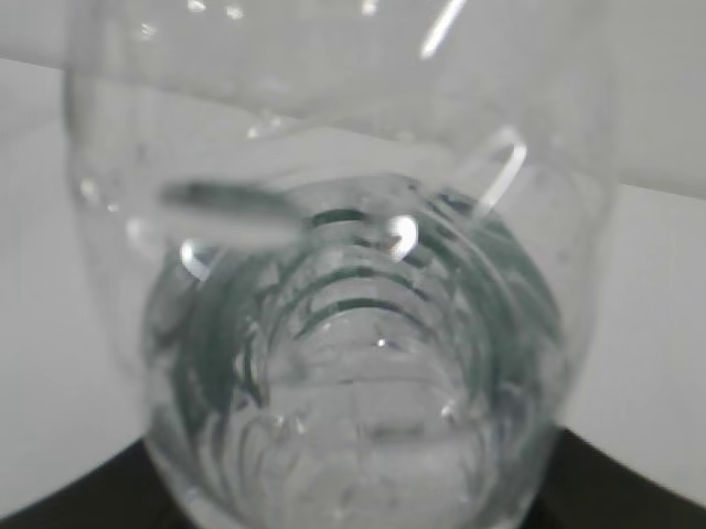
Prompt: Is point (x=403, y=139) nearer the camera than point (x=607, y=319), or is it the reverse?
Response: Point (x=607, y=319).

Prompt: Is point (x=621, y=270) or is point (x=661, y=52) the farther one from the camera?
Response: Point (x=661, y=52).

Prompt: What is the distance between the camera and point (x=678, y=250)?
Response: 361 millimeters.

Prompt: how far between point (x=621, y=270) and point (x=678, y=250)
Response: 55 millimeters.

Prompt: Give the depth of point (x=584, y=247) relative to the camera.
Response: 357 millimeters.

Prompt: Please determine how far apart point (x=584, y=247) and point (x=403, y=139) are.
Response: 174 millimeters.

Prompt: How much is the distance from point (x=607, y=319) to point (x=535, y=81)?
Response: 215 millimeters.

